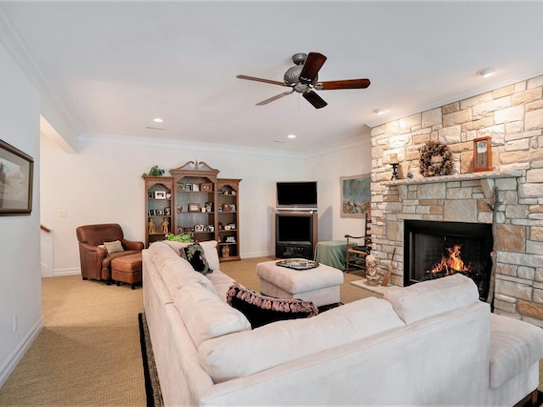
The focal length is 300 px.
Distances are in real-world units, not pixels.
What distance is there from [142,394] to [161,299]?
2.46ft

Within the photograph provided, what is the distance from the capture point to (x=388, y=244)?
4.43 meters

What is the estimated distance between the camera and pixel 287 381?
39.4 inches

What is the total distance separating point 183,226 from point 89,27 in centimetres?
455

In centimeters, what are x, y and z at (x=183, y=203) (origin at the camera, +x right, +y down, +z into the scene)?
(-185, 0, 637)

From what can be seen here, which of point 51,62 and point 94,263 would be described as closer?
point 51,62

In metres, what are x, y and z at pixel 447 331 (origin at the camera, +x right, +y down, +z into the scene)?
(0.86, 0.62, 1.42)

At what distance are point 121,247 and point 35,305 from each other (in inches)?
91.5

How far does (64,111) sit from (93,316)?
2.65 meters

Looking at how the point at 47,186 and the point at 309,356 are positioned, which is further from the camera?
the point at 47,186

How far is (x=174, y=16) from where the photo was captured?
80.5 inches

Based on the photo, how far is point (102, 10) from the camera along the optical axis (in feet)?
6.50

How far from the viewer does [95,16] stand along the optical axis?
2052 mm

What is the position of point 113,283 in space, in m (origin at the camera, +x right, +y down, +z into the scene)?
(-2.47, 1.26, 4.75)

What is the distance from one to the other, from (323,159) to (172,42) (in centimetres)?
484

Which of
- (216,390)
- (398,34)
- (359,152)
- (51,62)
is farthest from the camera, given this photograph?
(359,152)

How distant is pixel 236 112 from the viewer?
13.7ft

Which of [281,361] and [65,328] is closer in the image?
[281,361]

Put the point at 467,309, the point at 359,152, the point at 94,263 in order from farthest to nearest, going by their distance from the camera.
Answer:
the point at 359,152 → the point at 94,263 → the point at 467,309

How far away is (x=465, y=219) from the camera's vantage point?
3401 mm

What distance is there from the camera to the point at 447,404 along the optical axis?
1.46 metres

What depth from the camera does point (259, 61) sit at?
266cm

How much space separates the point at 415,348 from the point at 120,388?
200 centimetres
